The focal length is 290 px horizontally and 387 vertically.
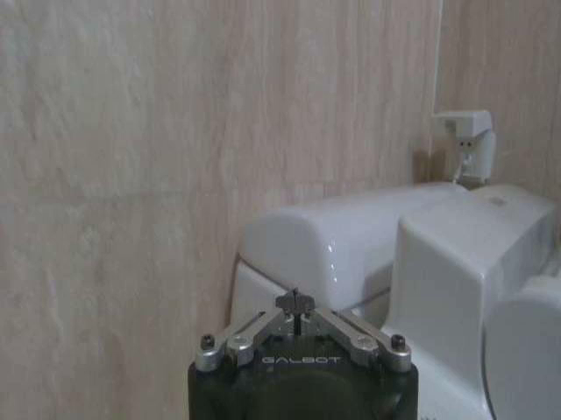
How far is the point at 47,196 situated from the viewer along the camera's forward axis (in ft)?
0.81

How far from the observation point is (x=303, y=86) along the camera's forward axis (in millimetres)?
450

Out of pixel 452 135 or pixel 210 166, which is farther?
pixel 452 135

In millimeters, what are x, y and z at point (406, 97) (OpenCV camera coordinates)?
(299, -216, 691)

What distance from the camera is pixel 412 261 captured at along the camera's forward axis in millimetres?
222

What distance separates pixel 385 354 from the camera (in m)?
0.12

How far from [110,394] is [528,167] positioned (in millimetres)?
887

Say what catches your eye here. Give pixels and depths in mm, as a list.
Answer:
- tank [351, 241]: 276 mm

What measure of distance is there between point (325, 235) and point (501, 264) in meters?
0.14

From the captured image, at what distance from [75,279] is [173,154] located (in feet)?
0.43

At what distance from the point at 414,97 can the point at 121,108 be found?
677 millimetres

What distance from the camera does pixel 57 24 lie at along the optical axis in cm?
24.1

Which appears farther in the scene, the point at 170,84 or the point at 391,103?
the point at 391,103

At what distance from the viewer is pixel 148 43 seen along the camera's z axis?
29.1 centimetres

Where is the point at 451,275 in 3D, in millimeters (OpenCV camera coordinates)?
(120, 32, 201)

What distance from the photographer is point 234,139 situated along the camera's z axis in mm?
372

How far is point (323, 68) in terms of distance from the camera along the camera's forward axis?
0.48 metres

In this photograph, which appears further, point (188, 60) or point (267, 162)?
point (267, 162)
